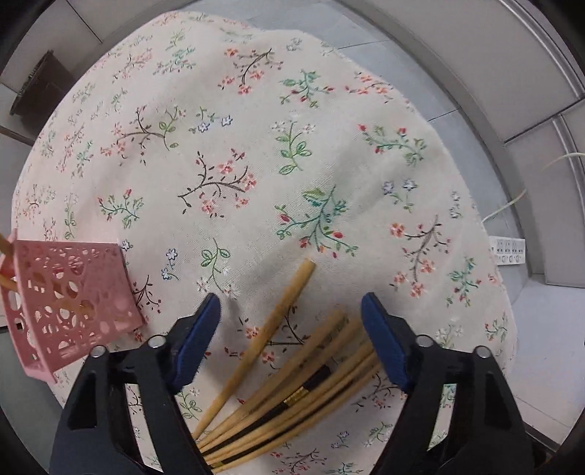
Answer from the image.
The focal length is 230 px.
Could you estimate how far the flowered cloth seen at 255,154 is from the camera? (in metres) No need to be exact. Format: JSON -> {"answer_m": 0.15}
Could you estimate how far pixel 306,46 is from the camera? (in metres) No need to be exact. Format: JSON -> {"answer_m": 0.15}
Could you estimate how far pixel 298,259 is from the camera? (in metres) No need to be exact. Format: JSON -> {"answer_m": 0.14}
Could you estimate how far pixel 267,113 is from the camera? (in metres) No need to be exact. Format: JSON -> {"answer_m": 0.15}
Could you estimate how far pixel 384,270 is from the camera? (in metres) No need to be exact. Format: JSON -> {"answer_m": 0.14}
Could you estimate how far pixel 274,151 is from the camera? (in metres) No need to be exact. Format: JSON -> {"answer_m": 0.14}
